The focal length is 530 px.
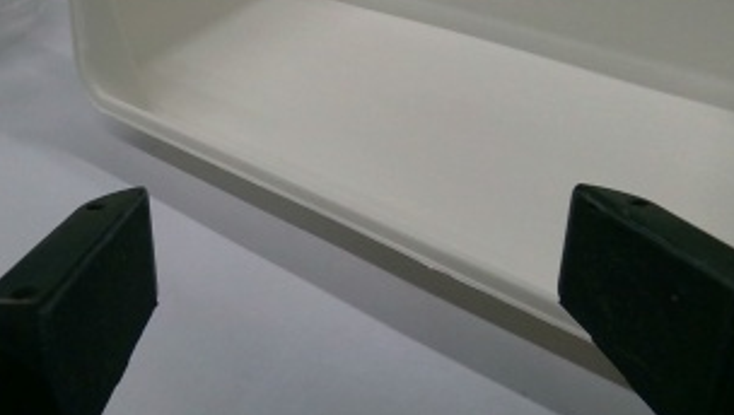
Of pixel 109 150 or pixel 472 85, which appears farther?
pixel 472 85

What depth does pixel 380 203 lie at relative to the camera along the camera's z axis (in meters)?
0.190

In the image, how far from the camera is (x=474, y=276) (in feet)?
0.503

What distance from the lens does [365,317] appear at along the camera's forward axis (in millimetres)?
165

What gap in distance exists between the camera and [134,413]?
0.444 ft

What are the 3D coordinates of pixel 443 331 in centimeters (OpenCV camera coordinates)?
(2.2, 3.7, 16.5)

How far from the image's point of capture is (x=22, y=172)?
0.628 ft

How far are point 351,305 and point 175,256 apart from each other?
0.061 meters

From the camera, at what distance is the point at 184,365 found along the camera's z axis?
0.147m

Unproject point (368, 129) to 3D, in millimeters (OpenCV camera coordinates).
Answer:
(0, -35, 231)

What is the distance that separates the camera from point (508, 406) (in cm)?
15.1

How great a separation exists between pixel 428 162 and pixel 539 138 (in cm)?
5.6

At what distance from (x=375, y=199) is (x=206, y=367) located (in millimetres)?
87

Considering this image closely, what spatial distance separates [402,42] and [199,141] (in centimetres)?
15.3

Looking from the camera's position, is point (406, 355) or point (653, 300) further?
point (406, 355)

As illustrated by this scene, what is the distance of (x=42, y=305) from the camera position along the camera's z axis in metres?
0.059

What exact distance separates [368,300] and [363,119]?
0.312ft

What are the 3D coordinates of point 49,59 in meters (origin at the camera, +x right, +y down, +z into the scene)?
(-0.162, -0.076, 0.247)

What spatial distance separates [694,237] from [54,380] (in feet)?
0.289

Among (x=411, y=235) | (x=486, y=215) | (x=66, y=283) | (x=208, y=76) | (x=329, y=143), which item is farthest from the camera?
(x=208, y=76)

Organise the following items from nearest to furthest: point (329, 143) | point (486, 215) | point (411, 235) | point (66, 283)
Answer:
point (66, 283), point (411, 235), point (486, 215), point (329, 143)

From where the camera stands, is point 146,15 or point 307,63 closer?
point 146,15

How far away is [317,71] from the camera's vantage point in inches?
10.24
